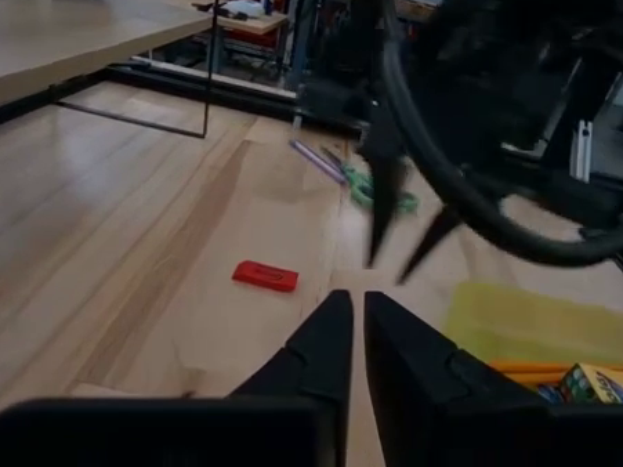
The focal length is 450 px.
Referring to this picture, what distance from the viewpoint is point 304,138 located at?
67.3 centimetres

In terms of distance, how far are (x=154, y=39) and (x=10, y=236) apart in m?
0.194

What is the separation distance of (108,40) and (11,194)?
169mm

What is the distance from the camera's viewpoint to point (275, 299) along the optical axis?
346 mm

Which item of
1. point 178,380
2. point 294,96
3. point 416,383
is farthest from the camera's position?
point 294,96

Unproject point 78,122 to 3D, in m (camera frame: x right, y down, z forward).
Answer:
(-0.286, -0.136, 0.552)

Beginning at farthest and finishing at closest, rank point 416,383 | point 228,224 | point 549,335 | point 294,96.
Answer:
point 294,96, point 228,224, point 549,335, point 416,383

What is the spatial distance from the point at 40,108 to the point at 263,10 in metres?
2.226

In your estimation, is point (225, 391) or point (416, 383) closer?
point (416, 383)

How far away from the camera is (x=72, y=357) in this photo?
261 mm

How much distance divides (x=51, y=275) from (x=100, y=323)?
0.060 meters

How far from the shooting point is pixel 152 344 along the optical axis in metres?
0.282

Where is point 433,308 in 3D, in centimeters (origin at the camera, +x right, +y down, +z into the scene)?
(10.4, 6.4, 37.8)

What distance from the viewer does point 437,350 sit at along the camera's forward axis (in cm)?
7.2

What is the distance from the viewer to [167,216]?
41.4cm

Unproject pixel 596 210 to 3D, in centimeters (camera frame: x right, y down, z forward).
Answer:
(14.2, -1.1, 21.9)

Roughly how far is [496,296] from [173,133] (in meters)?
0.443

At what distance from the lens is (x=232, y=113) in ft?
2.326

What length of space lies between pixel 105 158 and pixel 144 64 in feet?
1.131

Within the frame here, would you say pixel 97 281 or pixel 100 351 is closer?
pixel 100 351

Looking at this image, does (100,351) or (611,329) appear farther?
(611,329)

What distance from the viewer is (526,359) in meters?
0.344

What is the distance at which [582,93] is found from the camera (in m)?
0.678
